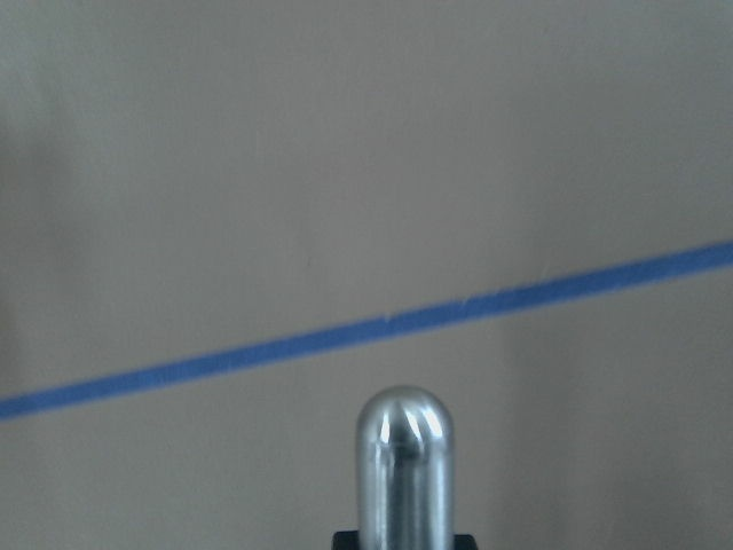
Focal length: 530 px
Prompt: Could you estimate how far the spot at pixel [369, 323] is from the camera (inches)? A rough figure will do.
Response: roughly 9 in

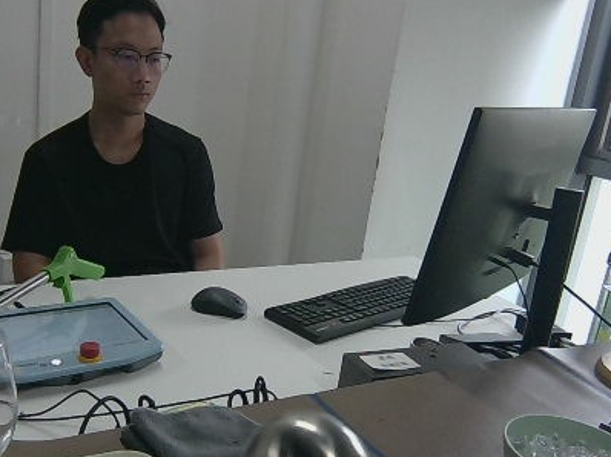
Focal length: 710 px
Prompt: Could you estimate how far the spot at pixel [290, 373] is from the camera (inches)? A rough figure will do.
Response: roughly 45 in

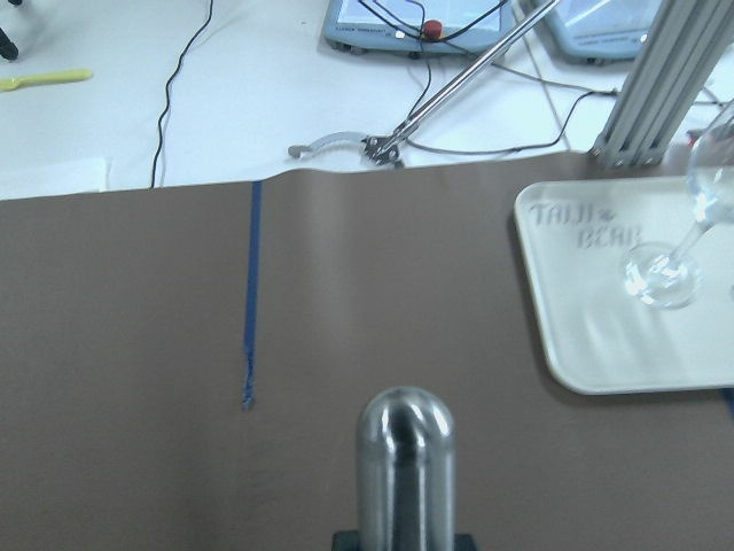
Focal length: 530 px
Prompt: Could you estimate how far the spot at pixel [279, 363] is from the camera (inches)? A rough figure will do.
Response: roughly 18 in

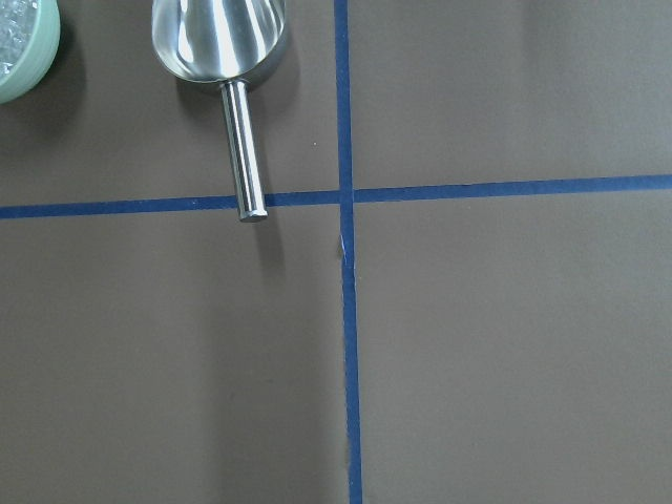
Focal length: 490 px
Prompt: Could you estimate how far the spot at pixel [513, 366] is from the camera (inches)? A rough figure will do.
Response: roughly 14 in

